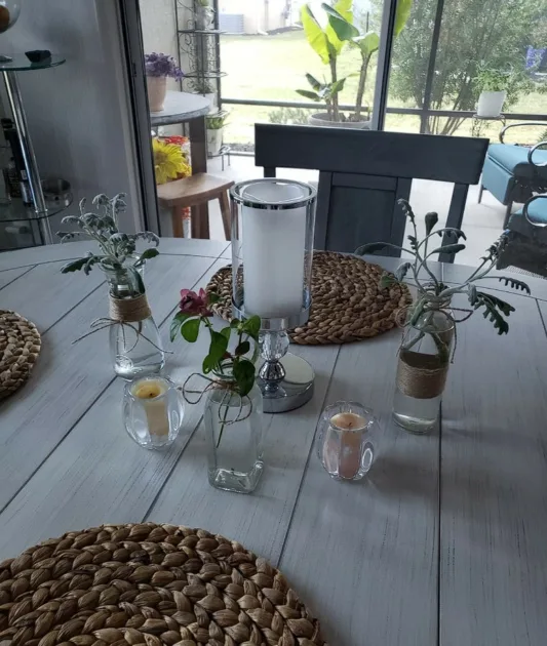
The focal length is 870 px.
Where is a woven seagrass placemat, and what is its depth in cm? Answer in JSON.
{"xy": [335, 300], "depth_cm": 156.1}
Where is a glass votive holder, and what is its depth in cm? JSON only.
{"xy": [346, 440], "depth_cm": 114.2}
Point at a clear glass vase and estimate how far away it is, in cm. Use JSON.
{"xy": [423, 369], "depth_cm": 118.4}
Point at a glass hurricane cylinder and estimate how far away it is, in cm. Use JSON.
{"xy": [275, 277], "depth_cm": 120.7}
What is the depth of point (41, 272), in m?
1.70
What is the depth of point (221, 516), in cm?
110.6
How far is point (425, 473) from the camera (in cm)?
117.1
